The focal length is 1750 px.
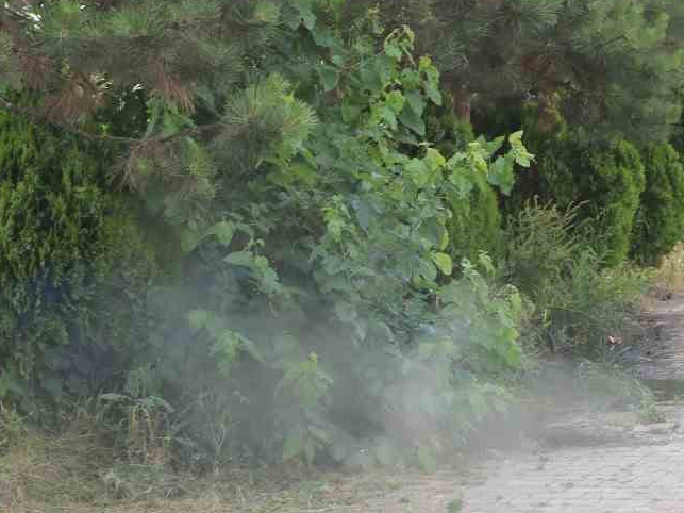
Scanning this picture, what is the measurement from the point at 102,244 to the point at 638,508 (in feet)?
8.75

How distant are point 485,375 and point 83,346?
216cm

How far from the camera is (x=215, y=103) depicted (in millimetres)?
7914

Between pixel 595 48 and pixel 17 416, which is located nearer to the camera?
pixel 17 416

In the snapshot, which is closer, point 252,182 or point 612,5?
point 252,182

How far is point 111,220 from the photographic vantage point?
26.3 ft

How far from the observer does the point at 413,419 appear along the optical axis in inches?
334

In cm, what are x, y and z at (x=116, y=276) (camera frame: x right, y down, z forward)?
(-103, 9, 806)

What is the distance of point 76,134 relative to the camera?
8.02 metres

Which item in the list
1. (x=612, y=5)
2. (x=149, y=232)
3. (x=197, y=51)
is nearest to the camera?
(x=197, y=51)

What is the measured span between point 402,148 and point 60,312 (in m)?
3.78

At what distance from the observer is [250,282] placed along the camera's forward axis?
8276 millimetres

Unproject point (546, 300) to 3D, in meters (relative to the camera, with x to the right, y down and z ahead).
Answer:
(1.40, 0.30, 12.02)

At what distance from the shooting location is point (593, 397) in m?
10.5

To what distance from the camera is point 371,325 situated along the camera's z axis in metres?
8.36

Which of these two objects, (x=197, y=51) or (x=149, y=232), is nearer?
(x=197, y=51)

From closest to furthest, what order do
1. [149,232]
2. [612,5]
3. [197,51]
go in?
[197,51] → [149,232] → [612,5]

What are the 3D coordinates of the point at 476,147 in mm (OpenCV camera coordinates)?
(685, -558, 8945)

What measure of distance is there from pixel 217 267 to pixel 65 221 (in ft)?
2.55

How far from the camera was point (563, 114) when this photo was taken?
45.4 ft

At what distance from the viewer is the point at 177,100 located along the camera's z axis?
23.4 feet

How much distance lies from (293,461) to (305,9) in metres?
2.12

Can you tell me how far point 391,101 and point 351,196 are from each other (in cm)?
62
